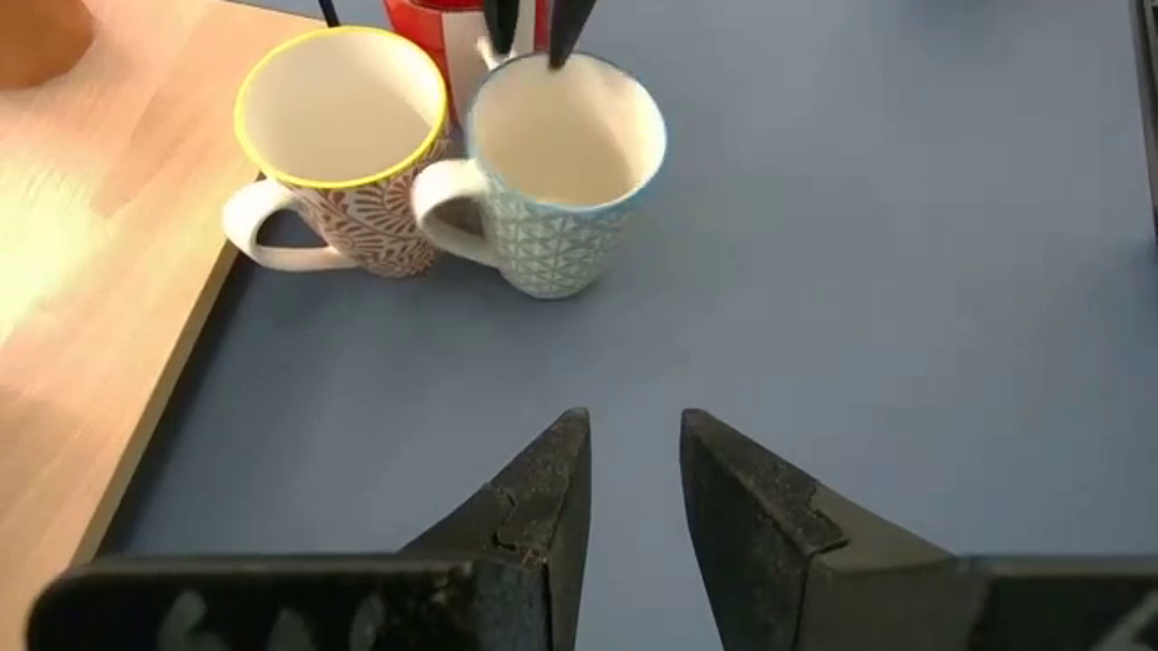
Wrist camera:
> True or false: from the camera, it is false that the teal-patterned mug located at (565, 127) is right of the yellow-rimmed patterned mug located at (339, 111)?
false
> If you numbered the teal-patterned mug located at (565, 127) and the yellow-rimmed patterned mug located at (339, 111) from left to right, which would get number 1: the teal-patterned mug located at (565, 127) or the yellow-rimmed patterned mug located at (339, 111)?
the yellow-rimmed patterned mug
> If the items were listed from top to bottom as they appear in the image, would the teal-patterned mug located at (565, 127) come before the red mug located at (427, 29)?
no
